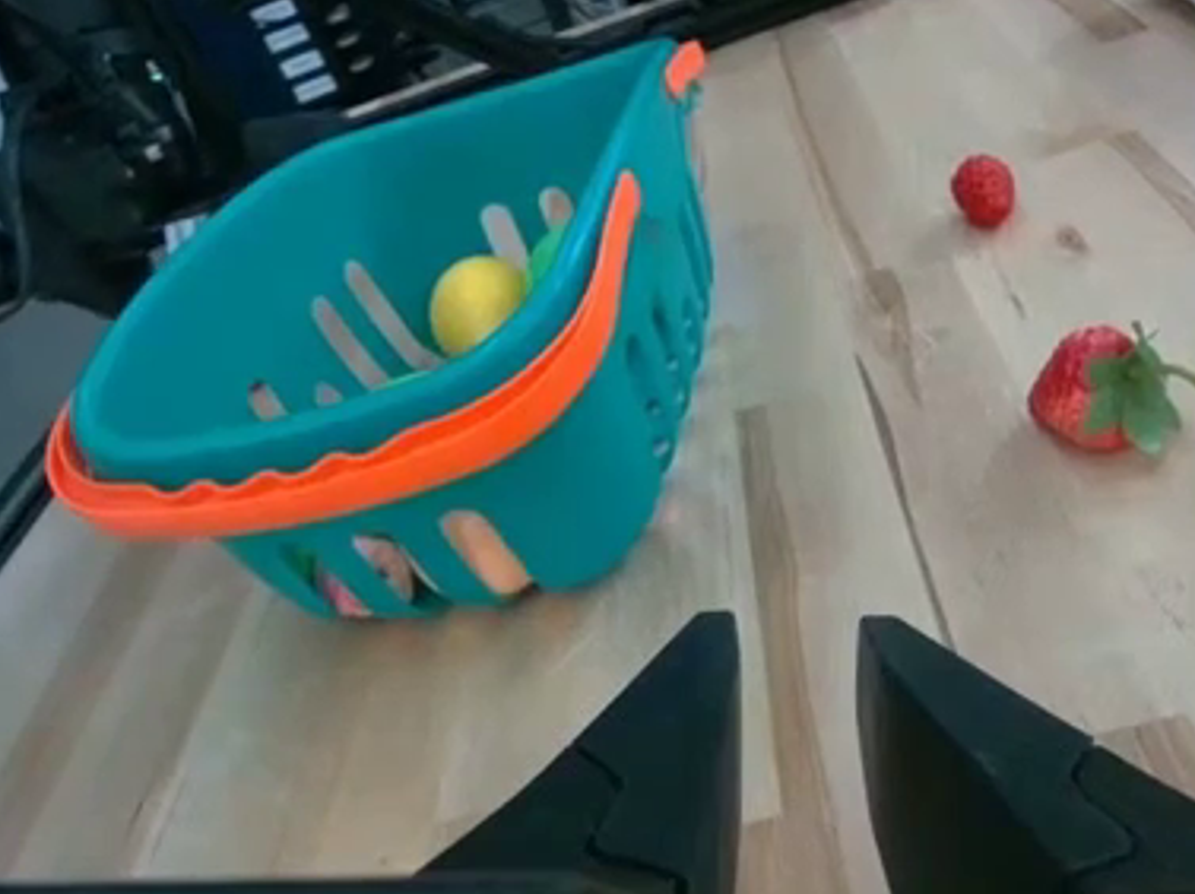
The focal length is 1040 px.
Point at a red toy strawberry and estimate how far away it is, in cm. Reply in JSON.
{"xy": [1098, 404], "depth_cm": 26.8}
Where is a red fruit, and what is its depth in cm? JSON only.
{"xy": [987, 188], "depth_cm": 38.5}
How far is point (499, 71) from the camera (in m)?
0.699
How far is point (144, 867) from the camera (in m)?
0.277
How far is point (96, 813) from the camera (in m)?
0.299
